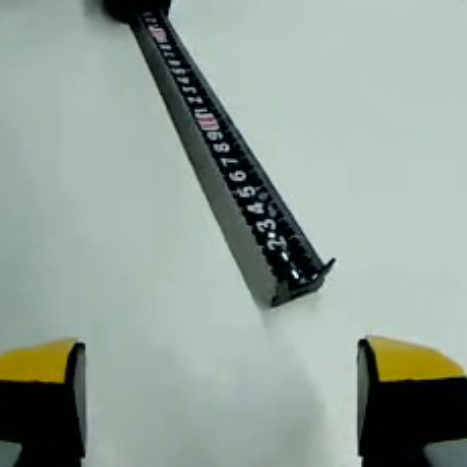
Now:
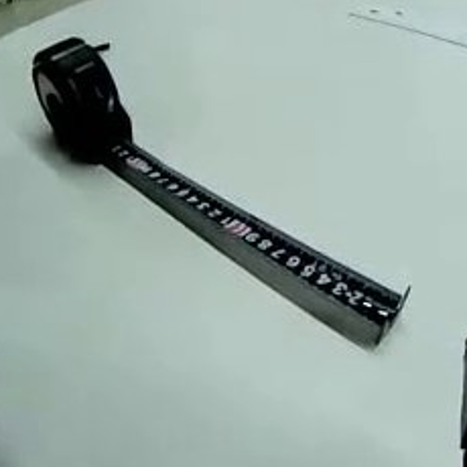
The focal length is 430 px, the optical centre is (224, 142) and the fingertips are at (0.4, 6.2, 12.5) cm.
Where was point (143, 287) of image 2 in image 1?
[92, 141]
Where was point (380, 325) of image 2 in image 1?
[280, 288]
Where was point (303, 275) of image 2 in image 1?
[238, 193]
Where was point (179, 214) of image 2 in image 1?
[165, 89]
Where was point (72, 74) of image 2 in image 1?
out of view
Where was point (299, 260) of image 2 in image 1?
[244, 178]
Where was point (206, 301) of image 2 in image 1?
[143, 180]
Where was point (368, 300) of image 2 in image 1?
[287, 252]
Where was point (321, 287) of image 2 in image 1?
[248, 215]
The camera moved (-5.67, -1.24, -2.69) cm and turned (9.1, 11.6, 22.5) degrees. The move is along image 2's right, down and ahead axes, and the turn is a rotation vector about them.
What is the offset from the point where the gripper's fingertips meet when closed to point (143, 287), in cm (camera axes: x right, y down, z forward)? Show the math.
Match in image 1: (92, 141)
Lens distortion: small
Corrected for the turn = (92, 141) rotated by (-9.1, -11.6, -22.5) degrees = (12, 286)
Parallax in x = 12 - 143 = -131 px
Pixels from centre = 12 - 224 = -212 px
Depth = (focal length · move right - pixels from centre · move ahead) / parallax = (430 · (-5.67) - (-212) · (-2.69)) / (-131) = (-2438.1 - 570.28) / (-131) = -3008.38 / (-131) = 23.0 cm
Right of the camera ≈ -4.6 cm
Down from the camera ≈ 8.2 cm
Offset = (right, down, depth) - fingertips = (-4.6, 8.2, 23.0) - (0.4, 6.2, 12.5) = (-5.0, 2.0, 10.5) cm
Is that point where the fingertips would close? no
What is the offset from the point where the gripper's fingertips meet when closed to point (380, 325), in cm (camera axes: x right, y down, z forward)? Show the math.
Match in image 1: (280, 288)
Lens distortion: too large to triangulate
Depth by eye ≈ 17.7 cm
Right of the camera ≈ 7.2 cm
Down from the camera ≈ 8.5 cm
Offset = (right, down, depth) - fingertips = (7.2, 8.5, 17.7) - (0.4, 6.2, 12.5) = (6.8, 2.3, 5.2) cm
Is that point where the fingertips would close? no
